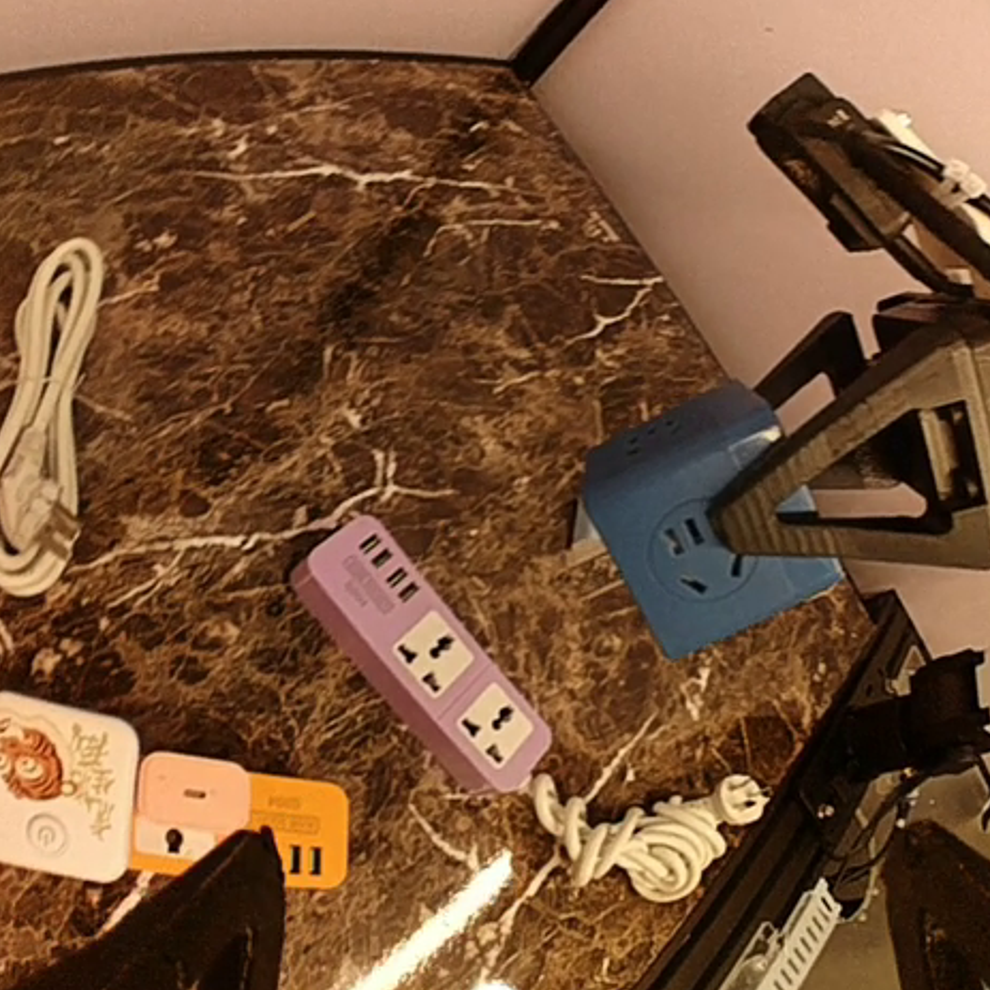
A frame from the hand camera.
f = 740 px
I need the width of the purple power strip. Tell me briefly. Measured across, the purple power strip comes to 0.056 metres.
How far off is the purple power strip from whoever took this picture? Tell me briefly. The purple power strip has a depth from the camera of 0.349 metres.
